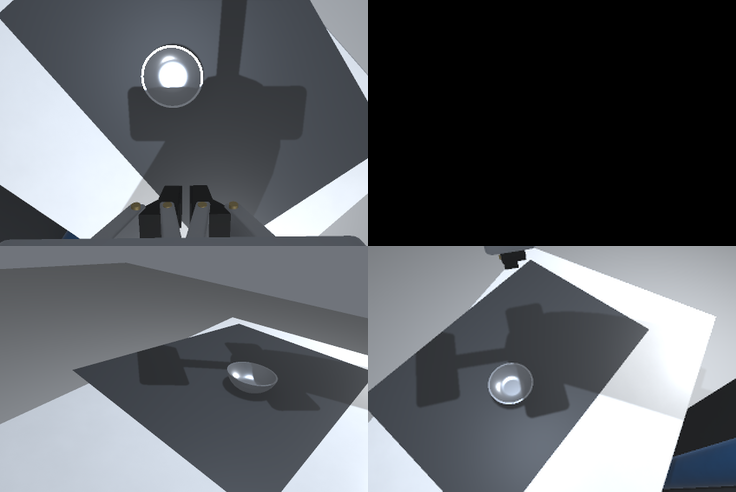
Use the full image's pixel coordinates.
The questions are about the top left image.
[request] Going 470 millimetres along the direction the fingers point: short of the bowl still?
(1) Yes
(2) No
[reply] (2)
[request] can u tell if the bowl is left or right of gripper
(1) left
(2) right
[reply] (1)
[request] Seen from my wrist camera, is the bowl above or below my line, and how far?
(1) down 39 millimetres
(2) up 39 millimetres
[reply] (2)
